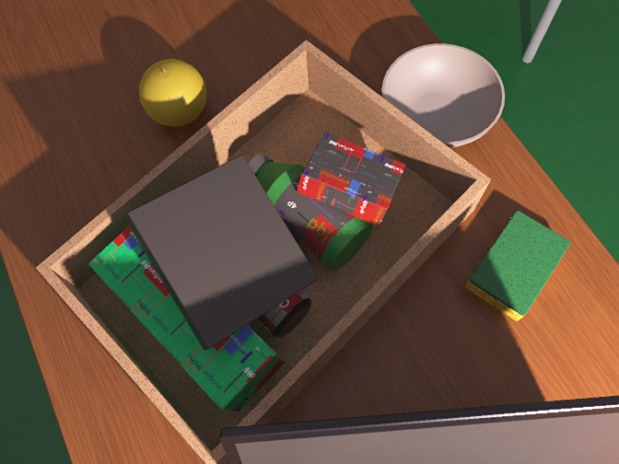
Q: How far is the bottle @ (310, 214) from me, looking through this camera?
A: ~59.2 centimeters.
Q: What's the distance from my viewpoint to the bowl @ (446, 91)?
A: ~71.5 centimeters.
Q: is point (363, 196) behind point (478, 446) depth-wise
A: Yes.
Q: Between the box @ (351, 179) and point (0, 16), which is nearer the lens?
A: The box @ (351, 179).
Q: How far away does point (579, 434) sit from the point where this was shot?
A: ~42.3 centimeters.
